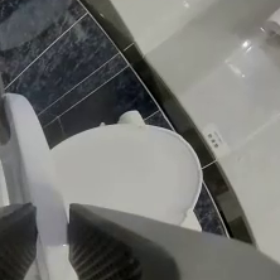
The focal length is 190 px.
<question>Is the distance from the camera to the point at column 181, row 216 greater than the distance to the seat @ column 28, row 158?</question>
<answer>yes</answer>
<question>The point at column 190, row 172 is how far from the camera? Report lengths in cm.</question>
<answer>47.7 centimetres</answer>
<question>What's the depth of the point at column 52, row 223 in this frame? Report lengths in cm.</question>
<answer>10.4 centimetres</answer>
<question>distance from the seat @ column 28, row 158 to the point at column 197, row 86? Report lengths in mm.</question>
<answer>668 millimetres</answer>
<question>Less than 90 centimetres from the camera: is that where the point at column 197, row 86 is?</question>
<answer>yes</answer>
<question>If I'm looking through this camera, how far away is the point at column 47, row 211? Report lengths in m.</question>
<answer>0.103 metres</answer>
